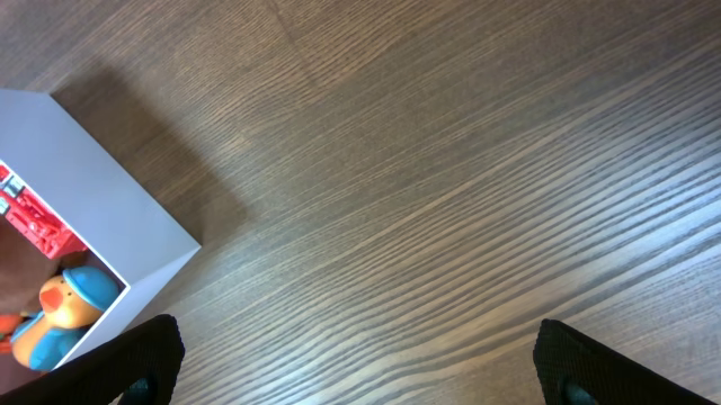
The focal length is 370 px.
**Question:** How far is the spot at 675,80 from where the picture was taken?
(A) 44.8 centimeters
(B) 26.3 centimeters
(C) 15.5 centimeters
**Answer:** (B)

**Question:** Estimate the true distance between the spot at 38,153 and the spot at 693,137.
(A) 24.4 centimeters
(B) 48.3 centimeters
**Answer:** (B)

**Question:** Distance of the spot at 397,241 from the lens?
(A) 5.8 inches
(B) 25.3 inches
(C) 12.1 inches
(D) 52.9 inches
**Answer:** (C)

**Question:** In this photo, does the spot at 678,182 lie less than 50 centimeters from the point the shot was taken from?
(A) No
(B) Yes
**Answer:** (B)

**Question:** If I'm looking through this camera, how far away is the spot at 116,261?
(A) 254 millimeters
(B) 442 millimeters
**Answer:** (A)

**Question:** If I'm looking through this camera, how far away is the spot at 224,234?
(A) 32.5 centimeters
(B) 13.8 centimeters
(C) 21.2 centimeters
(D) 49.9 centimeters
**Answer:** (A)

